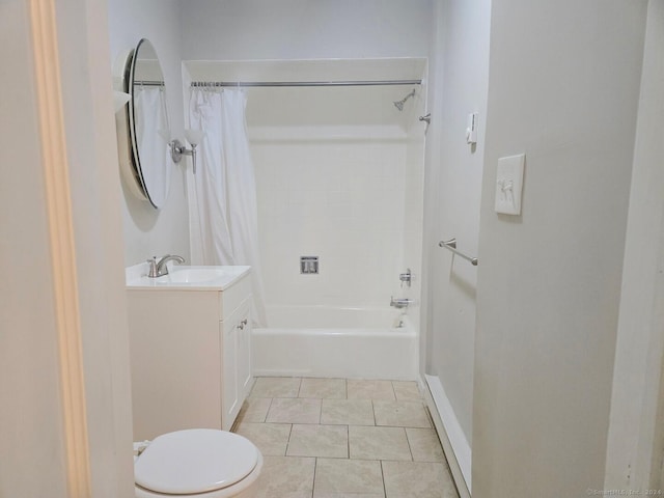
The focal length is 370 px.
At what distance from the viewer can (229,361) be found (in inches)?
70.7

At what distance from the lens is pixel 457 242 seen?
1.76m

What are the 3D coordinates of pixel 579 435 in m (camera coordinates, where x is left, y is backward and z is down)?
(-0.39, -0.59, 0.29)

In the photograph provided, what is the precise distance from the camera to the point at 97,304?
0.48m

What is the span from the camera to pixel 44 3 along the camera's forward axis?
409 mm

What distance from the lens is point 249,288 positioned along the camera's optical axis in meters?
2.15

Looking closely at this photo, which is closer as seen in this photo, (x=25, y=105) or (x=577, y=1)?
(x=25, y=105)

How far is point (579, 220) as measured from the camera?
0.59 meters

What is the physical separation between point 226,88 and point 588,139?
96.0 inches

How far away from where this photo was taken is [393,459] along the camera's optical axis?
1.74 metres

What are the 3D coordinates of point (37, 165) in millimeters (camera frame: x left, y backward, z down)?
(327, -416, -93)

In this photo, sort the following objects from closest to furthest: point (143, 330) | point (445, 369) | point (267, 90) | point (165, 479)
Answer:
point (165, 479)
point (143, 330)
point (445, 369)
point (267, 90)

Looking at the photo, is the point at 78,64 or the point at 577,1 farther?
the point at 577,1

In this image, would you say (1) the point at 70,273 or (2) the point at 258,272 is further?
(2) the point at 258,272

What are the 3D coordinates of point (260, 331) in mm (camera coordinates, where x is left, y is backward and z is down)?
(478, -2512, 554)

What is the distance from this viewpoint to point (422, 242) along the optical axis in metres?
2.42

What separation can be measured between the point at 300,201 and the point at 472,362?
2.08 metres

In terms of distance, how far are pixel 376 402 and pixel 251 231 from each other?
1.38 m

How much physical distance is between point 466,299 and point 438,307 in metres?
0.51

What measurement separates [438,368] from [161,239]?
1.75 meters

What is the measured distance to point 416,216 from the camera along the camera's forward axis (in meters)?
2.66

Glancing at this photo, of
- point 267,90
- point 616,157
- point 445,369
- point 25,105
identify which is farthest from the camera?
point 267,90

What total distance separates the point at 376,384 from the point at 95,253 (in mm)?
2232
